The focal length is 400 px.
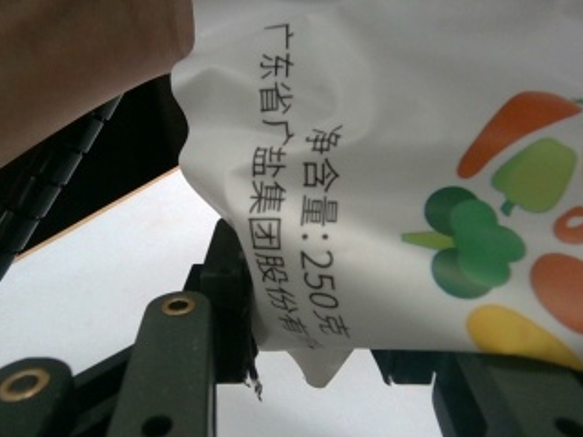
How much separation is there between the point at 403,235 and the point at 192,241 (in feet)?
1.054

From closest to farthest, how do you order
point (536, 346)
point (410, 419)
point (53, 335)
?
point (536, 346)
point (410, 419)
point (53, 335)

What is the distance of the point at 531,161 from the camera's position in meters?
0.062

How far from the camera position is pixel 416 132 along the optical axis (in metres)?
0.064

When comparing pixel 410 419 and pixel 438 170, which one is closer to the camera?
pixel 438 170

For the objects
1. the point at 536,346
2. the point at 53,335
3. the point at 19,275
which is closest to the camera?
the point at 536,346

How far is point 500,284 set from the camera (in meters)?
0.064

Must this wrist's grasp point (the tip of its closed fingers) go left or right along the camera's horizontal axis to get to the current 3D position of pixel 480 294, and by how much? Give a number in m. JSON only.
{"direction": "right", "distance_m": 0.027}

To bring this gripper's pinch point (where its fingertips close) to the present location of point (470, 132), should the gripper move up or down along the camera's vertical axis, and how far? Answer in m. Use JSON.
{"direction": "up", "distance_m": 0.020}

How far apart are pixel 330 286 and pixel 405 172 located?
0.023 m

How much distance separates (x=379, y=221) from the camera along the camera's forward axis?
68 millimetres

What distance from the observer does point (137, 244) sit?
37.5cm

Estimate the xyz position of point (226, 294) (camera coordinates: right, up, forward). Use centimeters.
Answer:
(-1.3, -1.5, 7.8)

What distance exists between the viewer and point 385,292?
67mm

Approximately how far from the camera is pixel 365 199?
0.068m

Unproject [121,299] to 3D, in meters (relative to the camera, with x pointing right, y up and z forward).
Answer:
(-0.135, -0.064, 0.306)

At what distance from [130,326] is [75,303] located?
0.066 metres

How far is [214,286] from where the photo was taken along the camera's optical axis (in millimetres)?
79

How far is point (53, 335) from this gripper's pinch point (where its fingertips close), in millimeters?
255

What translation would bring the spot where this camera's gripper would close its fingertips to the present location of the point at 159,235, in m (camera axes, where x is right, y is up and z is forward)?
(-0.133, -0.011, 0.272)

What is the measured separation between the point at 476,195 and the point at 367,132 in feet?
0.066

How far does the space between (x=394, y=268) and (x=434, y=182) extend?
0.050 feet

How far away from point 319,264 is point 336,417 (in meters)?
0.163

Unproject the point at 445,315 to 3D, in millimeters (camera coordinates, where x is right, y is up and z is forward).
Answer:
(25, -16, 65)

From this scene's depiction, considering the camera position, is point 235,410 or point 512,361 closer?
point 512,361

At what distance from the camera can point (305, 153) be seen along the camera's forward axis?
0.227 feet
